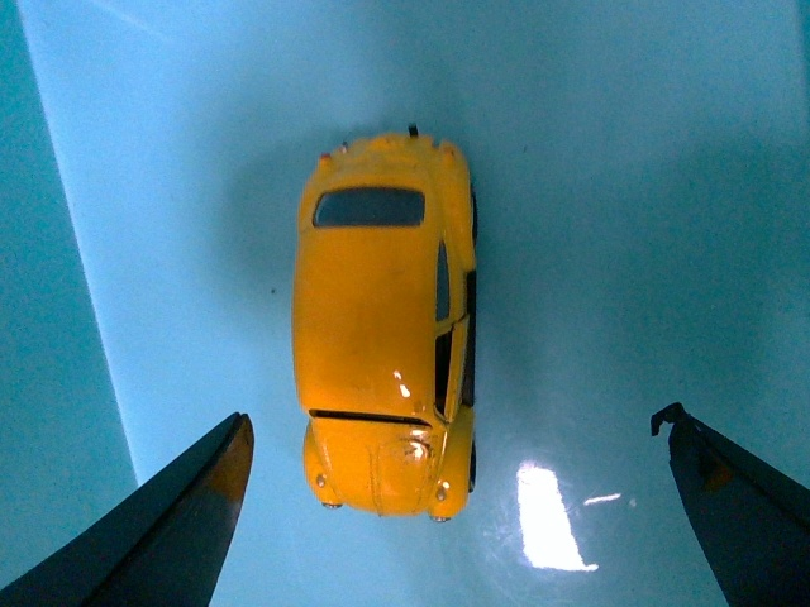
Is the yellow beetle toy seen at (x=382, y=323) on the left or right of the gripper as seen in the photo?
Left.

How far must you still advance to be level with the yellow beetle toy seen at (x=382, y=323)?
1.7 cm.

quick one: wrist camera frame, up or down for the fingers to point at the yellow beetle toy seen at (x=382, y=323)
Up.

